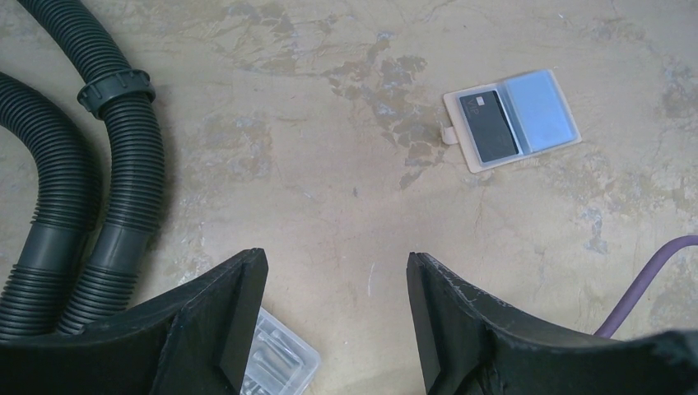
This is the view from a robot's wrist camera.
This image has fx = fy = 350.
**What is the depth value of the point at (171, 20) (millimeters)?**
Roughly 418 mm.

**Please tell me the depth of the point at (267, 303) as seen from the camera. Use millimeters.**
It's roughly 368 mm from the lens.

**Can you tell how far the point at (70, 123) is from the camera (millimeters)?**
It's 346 mm away.

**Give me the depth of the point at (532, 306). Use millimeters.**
402 mm from the camera.

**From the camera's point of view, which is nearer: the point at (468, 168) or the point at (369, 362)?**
The point at (369, 362) is the nearer one.

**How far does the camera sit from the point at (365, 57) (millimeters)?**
Estimated at 439 mm.

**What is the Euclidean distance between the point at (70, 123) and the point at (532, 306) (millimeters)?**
About 528 mm apart.

